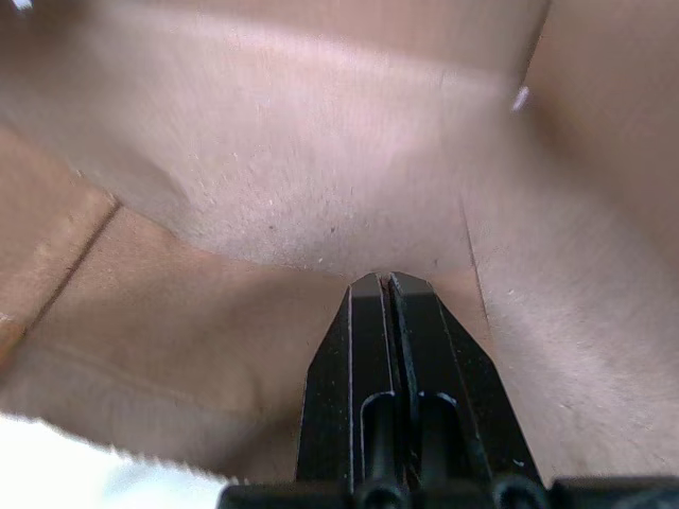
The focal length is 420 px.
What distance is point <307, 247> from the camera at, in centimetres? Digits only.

11.6

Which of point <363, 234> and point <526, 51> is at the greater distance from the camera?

point <526, 51>

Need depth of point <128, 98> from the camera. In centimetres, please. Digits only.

14.2

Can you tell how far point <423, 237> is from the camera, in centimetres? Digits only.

11.9

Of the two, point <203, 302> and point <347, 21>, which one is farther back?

point <347, 21>

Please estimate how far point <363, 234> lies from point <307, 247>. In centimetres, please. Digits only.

1.6

